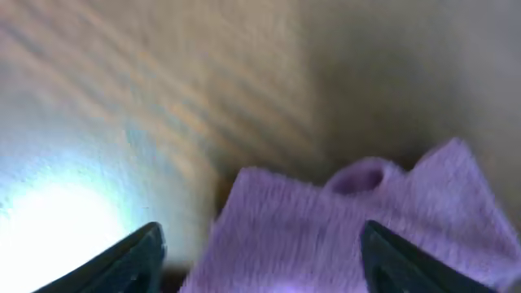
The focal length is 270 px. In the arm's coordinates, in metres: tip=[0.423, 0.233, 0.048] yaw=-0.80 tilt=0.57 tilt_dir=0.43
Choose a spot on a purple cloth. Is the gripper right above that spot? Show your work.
Purple cloth: pixel (285, 247)
Where the gripper would land: (244, 226)
Gap right in the picture ≈ 0.018 m
Gap up in the picture ≈ -0.009 m
Picture right, in the arm's axes = (cos(yaw), sin(yaw)) = (cos(-0.80), sin(-0.80)) = (0.697, -0.717)
Picture up, in the arm's axes = (-sin(yaw), cos(yaw)) = (0.717, 0.697)
Move = gap right × picture right + gap up × picture up = 0.018 × (0.697, -0.717) + (-0.009) × (0.717, 0.697) = (0.006, -0.019) m
Target = tip + move = (0.423, 0.233) + (0.006, -0.019) = (0.429, 0.214) m
Distance to move = √(0.006² + (-0.019)²) = 0.01992 m
Lined up (within 0.02 m)? 0.01992 < 0.02, so yes
